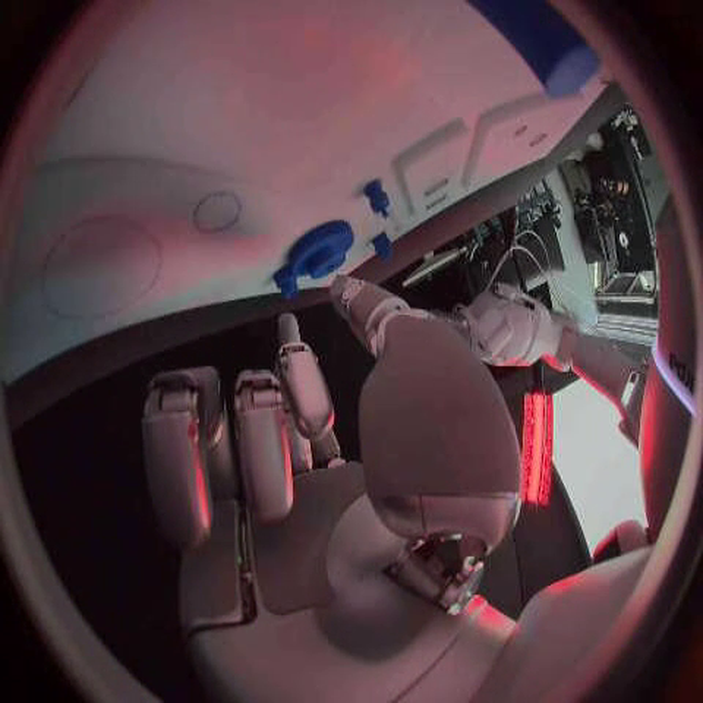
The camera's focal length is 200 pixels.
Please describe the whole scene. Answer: A grey robot hand with jointed fingers and a large thumb reaches toward blue parts on a pale surface. Another robot arm and hand come in from the right, and dark equipment stands in the background. Reddish light tints much of the view.
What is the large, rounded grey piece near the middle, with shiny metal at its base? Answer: It looks like the thumb of the robot hand.
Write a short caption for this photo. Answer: Robot hand by a pale panel
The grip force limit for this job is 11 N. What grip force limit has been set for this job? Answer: The grip force limit is 11 N.
Give me the range from the camera to the spot at 451,180. Answer: 5.7 inches
